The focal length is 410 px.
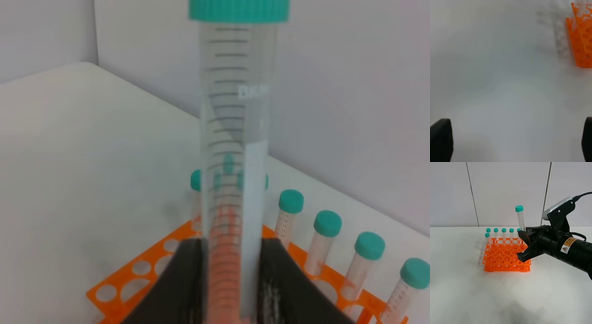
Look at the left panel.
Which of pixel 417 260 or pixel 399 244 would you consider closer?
pixel 417 260

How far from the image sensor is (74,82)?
29.69 inches

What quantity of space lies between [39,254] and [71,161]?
164 millimetres

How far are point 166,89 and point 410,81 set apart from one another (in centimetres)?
41.3

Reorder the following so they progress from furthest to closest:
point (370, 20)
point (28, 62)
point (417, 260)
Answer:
point (28, 62)
point (370, 20)
point (417, 260)

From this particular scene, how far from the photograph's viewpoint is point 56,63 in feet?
2.60

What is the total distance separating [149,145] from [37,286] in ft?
0.88

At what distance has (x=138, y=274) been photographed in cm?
36.5

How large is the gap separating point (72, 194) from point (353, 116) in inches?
14.41

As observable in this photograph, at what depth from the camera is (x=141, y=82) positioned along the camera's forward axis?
30.54 inches

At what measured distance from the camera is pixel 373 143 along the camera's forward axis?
518 mm

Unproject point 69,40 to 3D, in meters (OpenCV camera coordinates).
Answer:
(-0.281, -0.232, 0.789)

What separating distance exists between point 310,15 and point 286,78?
0.09m

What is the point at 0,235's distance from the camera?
1.469ft

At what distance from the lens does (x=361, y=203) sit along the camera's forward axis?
1.832ft

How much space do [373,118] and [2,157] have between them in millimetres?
484

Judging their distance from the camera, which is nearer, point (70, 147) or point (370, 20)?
point (370, 20)

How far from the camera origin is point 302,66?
53.8 centimetres

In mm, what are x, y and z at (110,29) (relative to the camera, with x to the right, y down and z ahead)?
(-198, -248, 770)

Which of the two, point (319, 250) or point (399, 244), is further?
point (399, 244)

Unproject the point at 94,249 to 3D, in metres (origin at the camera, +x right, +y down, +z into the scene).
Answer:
(-0.133, 0.094, 0.447)

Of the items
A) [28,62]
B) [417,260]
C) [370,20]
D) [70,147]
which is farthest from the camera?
[28,62]

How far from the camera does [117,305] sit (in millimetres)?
339
